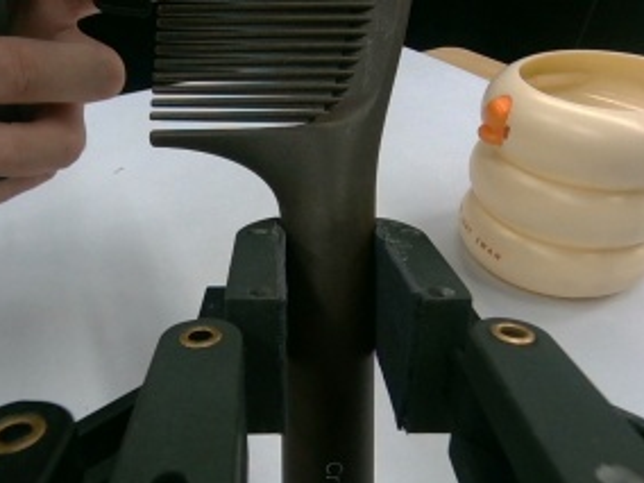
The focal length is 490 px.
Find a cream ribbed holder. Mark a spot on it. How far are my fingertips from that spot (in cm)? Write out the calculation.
Where the fingertips would meet: pixel (330, 300), depth: about 11.2 cm
Cream ribbed holder: pixel (604, 128), depth: about 19.5 cm
Ahead = object depth - fingertip depth = 19.5 - 11.2 = 8.3 cm
Right of the fingertips: about 11.6 cm
Down from the fingertips: about -6.4 cm
Total distance = sqrt(ahead^2 + right^2 + down^2) = sqrt(8.3^2 + 11.6^2 + (-6.4)^2) = 15.6 cm
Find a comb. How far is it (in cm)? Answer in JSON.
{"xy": [273, 78], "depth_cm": 9.9}
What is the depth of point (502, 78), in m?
0.235
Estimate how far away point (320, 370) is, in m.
0.101
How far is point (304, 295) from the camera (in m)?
0.101
